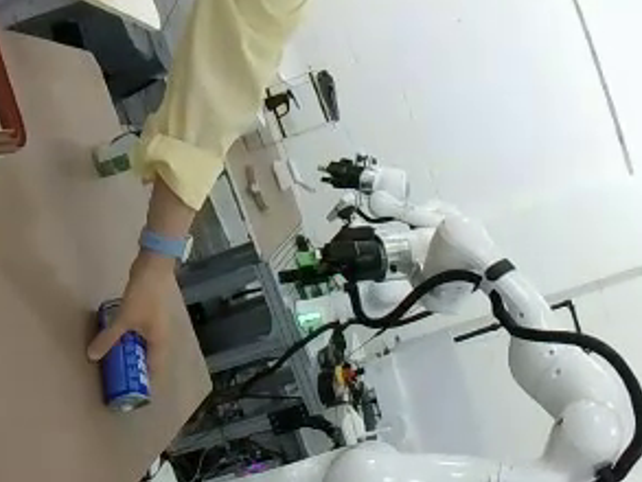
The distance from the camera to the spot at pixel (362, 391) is 10 feet.
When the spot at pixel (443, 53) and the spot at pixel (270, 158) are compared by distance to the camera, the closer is the spot at pixel (270, 158).
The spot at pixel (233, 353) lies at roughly 10 feet from the camera.
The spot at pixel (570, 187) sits 15 feet from the camera.
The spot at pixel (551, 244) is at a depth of 16 feet.
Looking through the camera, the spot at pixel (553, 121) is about 15 feet away.
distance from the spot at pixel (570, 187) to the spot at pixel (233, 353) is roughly 9 feet
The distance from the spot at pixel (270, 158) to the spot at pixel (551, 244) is 7 feet.
